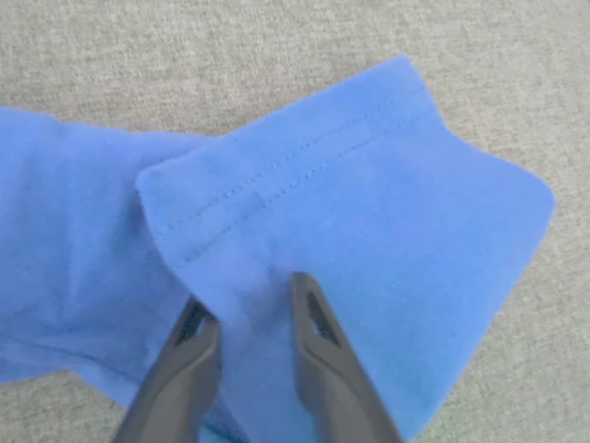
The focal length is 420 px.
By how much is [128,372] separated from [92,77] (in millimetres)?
75

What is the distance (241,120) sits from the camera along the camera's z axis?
0.116m

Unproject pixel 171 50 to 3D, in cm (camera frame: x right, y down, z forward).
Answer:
(-3.4, -4.8, 11.6)

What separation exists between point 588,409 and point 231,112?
14.5cm

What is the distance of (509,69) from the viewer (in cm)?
15.6

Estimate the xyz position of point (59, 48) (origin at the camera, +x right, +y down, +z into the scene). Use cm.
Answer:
(-6.2, -4.6, 10.6)

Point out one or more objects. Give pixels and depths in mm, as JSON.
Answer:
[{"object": "folded-over sleeve cuff", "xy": [379, 180], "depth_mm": 121}]

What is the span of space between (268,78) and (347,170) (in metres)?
0.035

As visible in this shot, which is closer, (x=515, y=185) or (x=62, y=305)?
(x=62, y=305)

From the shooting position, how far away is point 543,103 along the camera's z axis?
0.157 meters

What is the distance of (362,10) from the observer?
0.142 meters

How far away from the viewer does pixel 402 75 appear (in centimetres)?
13.2

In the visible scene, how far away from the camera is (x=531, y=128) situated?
0.152m

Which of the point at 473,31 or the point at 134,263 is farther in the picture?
the point at 473,31

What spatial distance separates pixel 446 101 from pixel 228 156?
0.078m

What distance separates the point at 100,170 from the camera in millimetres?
97

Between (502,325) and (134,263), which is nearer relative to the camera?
(134,263)

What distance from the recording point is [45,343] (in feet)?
0.298
